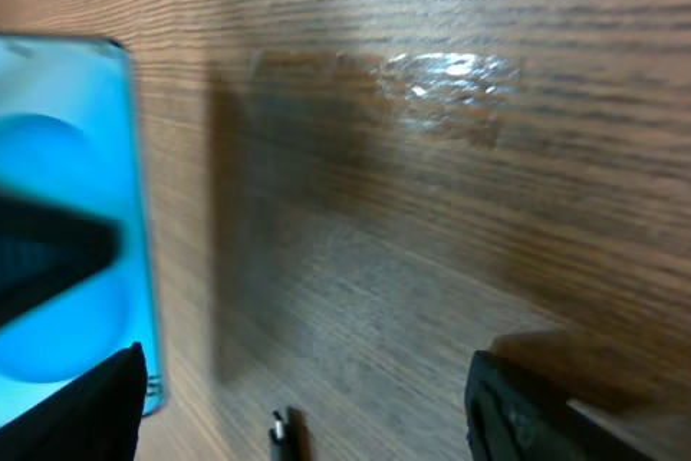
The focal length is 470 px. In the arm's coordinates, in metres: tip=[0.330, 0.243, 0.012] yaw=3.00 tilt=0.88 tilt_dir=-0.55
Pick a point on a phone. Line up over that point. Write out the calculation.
Phone: at (12, 104)
Going straight down, the gripper lands at: (393, 335)
Gap right in the picture ≈ -0.104 m
Gap up in the picture ≈ 0.059 m
Picture right, in the arm's axes = (cos(yaw), sin(yaw)) = (cos(3.00), sin(3.00)) = (-0.990, 0.141)
Picture up, in the arm's axes = (-sin(yaw), cos(yaw)) = (-0.141, -0.990)
Move = gap right * picture right + gap up * picture up = -0.104 * (-0.990, 0.141) + 0.059 * (-0.141, -0.990) = (0.095, -0.073) m
Goal = tip + move = (0.330, 0.243) + (0.095, -0.073) = (0.425, 0.170) m
Distance to move = sqrt(0.095^2 + (-0.073)^2) = 0.120 m
Lined up before moving (within 0.02 m)? 0.120 >= 0.02, so no
